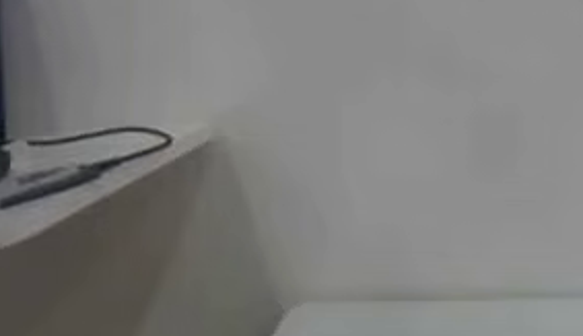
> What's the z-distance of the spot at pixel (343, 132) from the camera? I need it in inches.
Roughly 27.9 inches
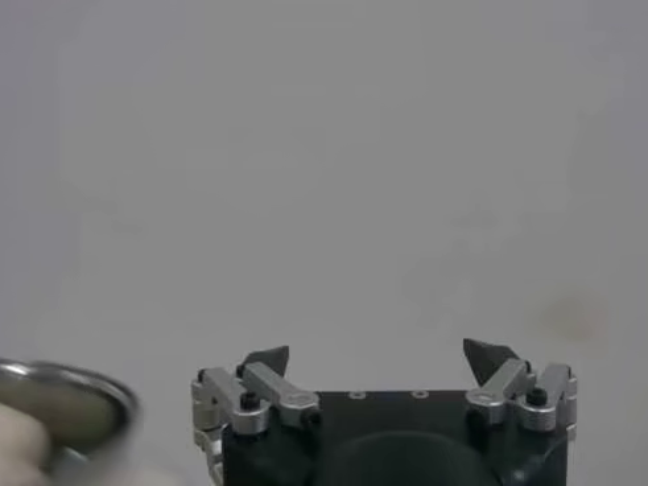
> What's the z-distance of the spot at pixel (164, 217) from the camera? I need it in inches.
Roughly 26.1 inches
